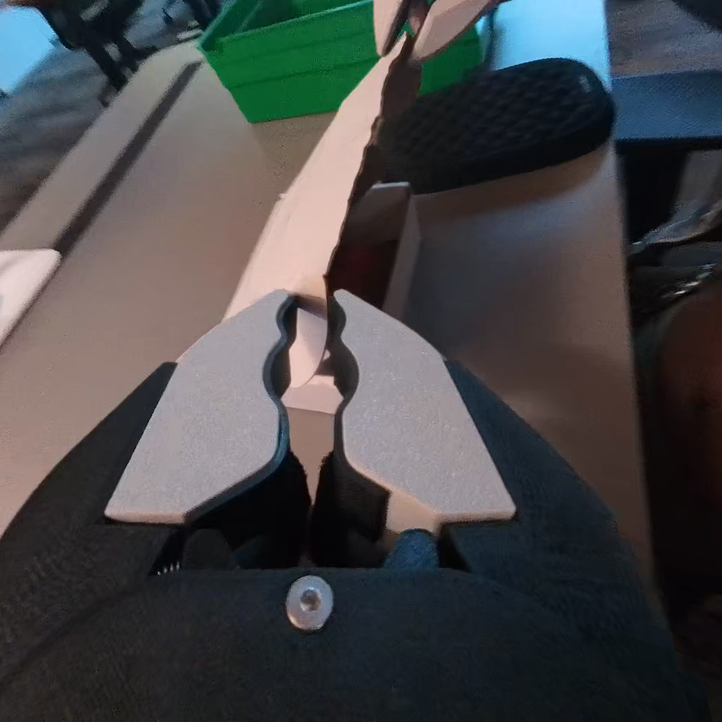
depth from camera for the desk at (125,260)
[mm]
~412 millimetres

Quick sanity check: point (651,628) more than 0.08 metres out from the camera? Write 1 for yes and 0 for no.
0

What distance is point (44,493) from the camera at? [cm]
~6.3 centimetres

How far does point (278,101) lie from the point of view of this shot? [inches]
~17.2 inches

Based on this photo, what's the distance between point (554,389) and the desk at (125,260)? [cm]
~42.7 centimetres

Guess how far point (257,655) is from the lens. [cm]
~4.7 centimetres

